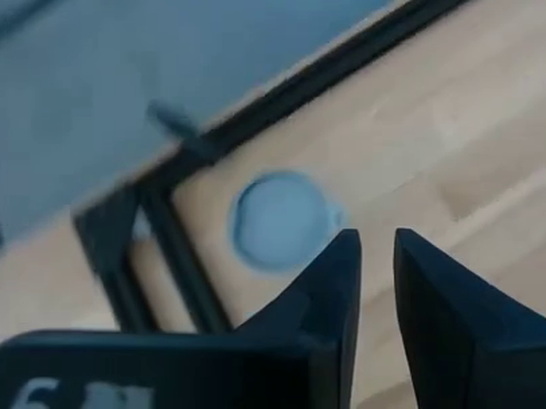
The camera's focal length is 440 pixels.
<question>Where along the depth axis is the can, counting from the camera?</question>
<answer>26 centimeters</answer>
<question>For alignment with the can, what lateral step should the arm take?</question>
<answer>Left 4 centimeters</answer>
